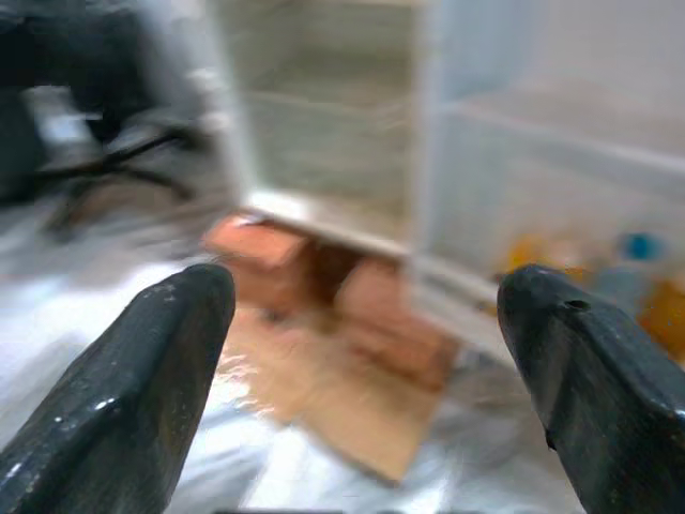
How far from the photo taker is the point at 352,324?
845 millimetres

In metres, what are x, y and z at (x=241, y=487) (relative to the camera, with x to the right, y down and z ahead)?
(-0.173, 0.399, 0.752)

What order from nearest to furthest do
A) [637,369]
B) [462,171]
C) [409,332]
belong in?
[637,369] → [462,171] → [409,332]

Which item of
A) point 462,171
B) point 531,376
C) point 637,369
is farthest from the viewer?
point 462,171

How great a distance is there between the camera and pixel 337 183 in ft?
2.866

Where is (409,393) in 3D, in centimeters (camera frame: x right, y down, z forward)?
(13.1, 26.5, 84.5)

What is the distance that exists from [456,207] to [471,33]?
0.667 feet

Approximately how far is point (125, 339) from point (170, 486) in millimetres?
29

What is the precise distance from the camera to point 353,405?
83.2cm

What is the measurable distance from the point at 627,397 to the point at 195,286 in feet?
0.232

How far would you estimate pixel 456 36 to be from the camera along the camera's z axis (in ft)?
1.273

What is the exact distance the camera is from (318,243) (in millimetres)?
956

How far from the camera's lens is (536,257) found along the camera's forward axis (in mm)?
513

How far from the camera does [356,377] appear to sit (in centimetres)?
87.1

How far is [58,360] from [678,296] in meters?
1.100

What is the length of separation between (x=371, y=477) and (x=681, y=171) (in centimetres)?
64.5

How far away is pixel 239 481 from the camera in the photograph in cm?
75.9

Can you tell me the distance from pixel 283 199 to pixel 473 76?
0.562 meters

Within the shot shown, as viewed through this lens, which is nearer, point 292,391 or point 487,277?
point 487,277

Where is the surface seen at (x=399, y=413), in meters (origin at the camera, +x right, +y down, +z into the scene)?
(0.109, 0.295, 0.818)

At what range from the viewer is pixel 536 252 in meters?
0.511

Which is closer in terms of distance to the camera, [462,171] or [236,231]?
[462,171]

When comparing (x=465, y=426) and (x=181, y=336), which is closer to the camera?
(x=181, y=336)
